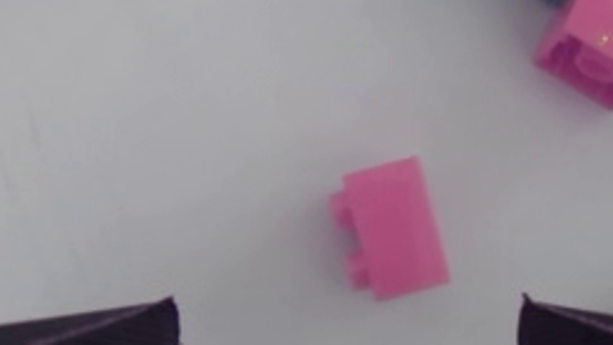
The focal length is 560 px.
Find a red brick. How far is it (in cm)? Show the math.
Pixel: (390, 229)
Opposite edges: (370, 166), (405, 293)
Span in pixels = sqrt((405 - 370)**2 + (293 - 166)**2) = 132 px
Physical span ~ 3.1 cm
Depth = focal length * physical span / span in pixels = 560 * 3.1 / 132 = 13.2 cm
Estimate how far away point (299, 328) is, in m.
0.160
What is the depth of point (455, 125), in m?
0.165
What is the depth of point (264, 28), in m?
0.169
